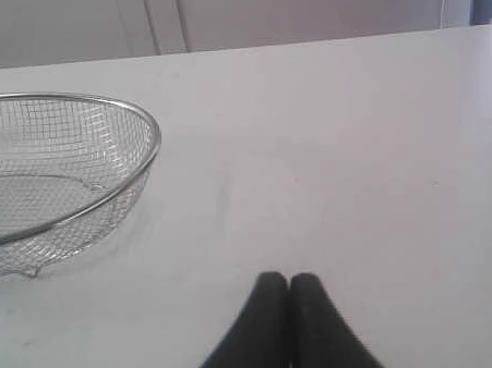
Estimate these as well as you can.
depth of the basket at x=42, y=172
[A] 23.7 centimeters [B] 47.7 centimeters
B
State whether the basket appears left or right of the gripper.
[A] left [B] right
A
